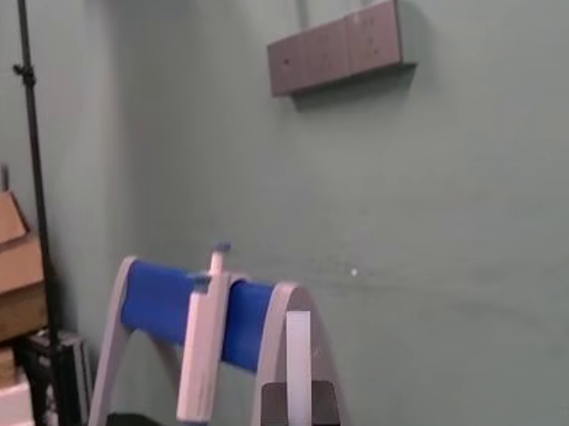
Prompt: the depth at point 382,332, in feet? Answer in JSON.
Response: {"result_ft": 2.8}

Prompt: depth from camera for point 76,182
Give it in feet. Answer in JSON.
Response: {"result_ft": 5.5}

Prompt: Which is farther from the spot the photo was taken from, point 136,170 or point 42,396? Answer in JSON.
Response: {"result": "point 42,396"}

